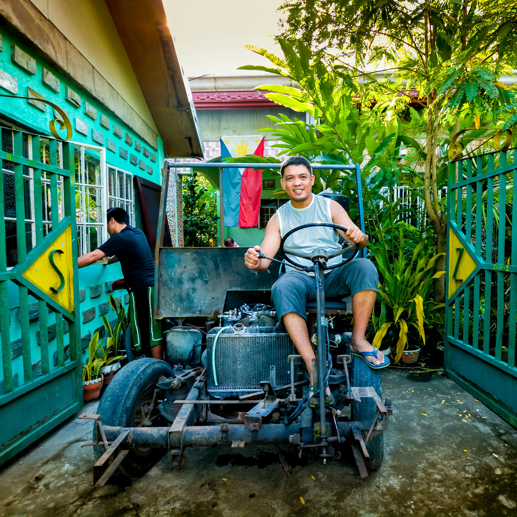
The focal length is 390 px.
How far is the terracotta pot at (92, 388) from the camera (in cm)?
349.0
